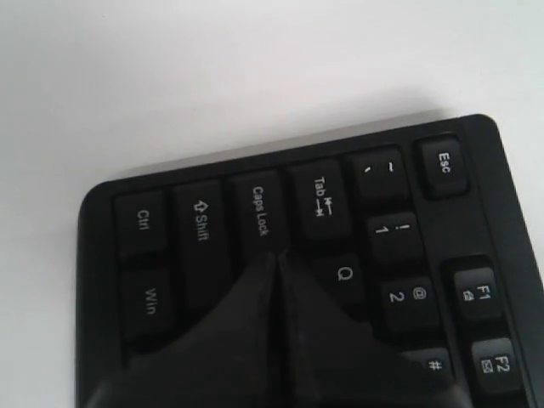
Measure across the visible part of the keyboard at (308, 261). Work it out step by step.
Actual size ≈ 13.9 cm
Edges: (77, 261), (535, 261)
Size in the image = 535 − 77 = 458 px
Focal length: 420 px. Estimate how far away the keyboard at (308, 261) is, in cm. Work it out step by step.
Depth = focal length × actual size ÷ size in the image = 420 × 13.9 ÷ 458 = 12.7 cm
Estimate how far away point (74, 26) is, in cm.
16.7
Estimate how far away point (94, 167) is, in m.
0.154
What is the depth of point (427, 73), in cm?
15.2
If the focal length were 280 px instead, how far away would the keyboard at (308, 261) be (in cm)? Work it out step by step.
Depth = focal length × actual size ÷ size in the image = 280 × 13.9 ÷ 458 = 8.5 cm
